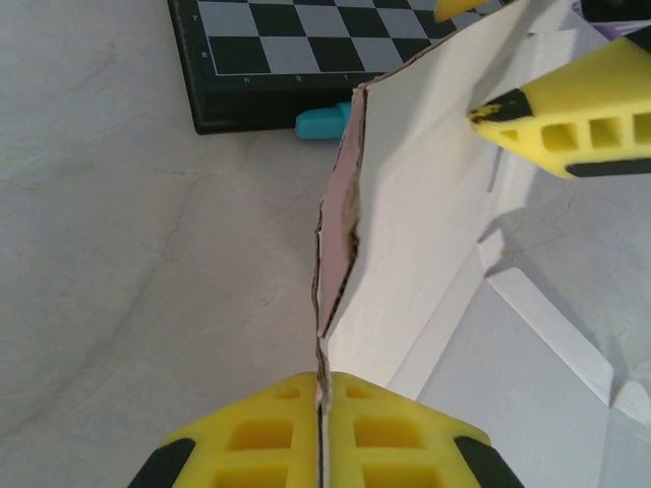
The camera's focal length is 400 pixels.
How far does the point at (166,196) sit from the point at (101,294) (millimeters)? approximately 78mm
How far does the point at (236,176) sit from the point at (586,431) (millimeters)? approximately 308mm
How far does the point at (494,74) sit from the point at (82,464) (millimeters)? approximately 267mm
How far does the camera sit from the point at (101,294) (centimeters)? approximately 23.8cm
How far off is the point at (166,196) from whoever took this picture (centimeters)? approximately 27.7cm
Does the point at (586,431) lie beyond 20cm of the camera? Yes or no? yes
